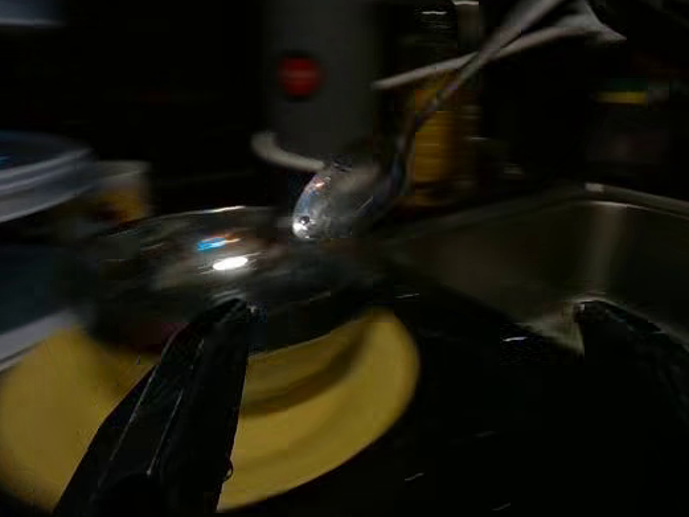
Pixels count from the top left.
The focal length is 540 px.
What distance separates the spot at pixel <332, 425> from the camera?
26.1 cm.

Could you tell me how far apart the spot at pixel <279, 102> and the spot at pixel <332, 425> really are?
35.8 cm.

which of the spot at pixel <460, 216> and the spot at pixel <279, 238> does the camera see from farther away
The spot at pixel <460, 216>.

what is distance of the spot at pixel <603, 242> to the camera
77.0 cm.

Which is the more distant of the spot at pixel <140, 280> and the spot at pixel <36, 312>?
The spot at pixel <36, 312>.

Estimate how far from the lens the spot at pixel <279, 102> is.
52.7 cm.

